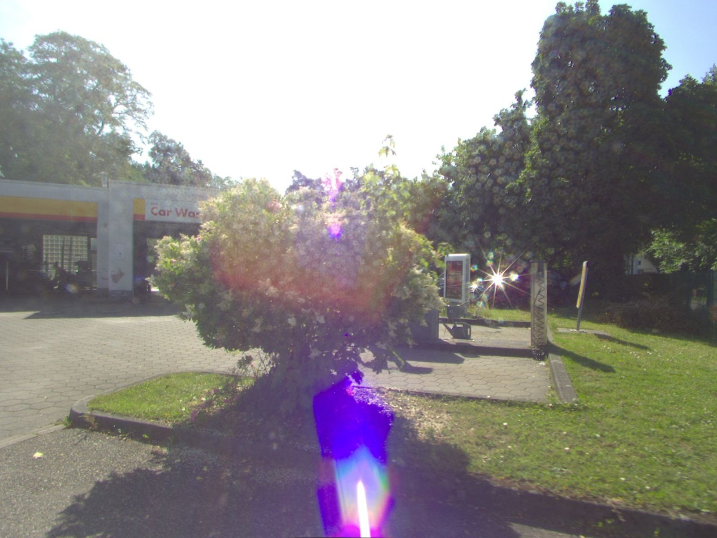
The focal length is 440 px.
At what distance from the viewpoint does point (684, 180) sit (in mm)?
13609

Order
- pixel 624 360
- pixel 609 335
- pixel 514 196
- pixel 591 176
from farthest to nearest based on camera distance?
pixel 514 196
pixel 591 176
pixel 609 335
pixel 624 360

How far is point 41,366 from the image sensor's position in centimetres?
649

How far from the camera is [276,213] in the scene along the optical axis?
4.20 m

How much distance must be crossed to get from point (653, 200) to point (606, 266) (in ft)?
11.0

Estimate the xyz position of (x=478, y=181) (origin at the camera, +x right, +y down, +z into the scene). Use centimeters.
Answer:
(526, -371, 1978)

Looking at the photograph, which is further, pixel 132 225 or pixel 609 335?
pixel 132 225

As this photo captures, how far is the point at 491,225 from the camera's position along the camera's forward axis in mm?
21486

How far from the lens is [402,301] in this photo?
12.8 ft

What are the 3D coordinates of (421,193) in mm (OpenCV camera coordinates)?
(3661, -4251, 25910)

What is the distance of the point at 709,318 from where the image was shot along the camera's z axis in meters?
10.7

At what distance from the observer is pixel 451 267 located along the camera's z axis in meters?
3.43

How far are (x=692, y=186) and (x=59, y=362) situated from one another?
1614 cm

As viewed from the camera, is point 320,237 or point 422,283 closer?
point 320,237

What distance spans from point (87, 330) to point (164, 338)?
2.26 m

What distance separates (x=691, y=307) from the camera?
1242 cm

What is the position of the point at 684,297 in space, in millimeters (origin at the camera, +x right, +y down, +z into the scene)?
(9853, 848, 13834)

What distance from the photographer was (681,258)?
41495 mm

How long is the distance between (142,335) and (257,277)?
6956 millimetres

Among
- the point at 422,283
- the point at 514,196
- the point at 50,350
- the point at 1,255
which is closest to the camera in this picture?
the point at 422,283

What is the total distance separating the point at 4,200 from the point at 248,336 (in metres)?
18.7

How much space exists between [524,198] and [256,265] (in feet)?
48.1

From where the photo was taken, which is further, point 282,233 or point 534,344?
point 534,344
